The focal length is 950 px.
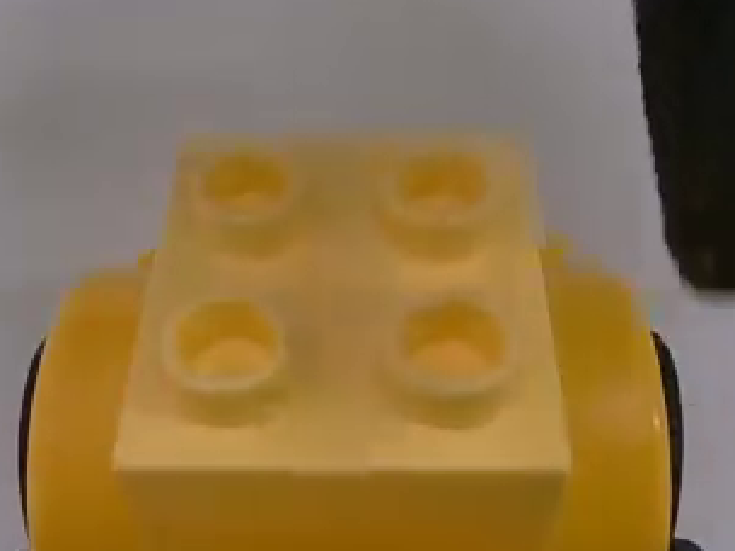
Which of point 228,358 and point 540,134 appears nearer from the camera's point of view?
point 228,358

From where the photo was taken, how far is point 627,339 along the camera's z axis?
0.086 m

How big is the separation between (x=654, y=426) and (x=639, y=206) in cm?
6.3

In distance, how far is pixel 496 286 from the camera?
78 mm

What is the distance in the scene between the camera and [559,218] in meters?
0.137

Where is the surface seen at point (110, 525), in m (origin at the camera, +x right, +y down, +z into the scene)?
(-0.022, 0.022, 0.081)

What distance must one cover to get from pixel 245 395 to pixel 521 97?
0.317 ft

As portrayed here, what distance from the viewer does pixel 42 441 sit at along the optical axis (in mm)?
83

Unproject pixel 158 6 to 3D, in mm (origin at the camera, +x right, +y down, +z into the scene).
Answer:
(-37, -48, 167)

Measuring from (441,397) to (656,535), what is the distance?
2.7cm

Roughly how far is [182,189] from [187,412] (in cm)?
2.3

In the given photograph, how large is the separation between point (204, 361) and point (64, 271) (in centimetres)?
6.5

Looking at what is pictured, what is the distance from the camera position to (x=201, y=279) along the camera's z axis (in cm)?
7.9

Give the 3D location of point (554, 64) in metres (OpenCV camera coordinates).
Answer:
(0.031, -0.035, 0.157)

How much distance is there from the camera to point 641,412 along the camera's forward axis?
0.082 meters

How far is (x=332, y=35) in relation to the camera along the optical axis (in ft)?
0.531

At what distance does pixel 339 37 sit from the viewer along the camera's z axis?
0.162 meters

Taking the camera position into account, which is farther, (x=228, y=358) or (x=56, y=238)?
(x=56, y=238)

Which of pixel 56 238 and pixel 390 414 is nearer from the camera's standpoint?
pixel 390 414

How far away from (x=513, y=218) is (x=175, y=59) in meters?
0.094

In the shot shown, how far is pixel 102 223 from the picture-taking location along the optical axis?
13.7 cm
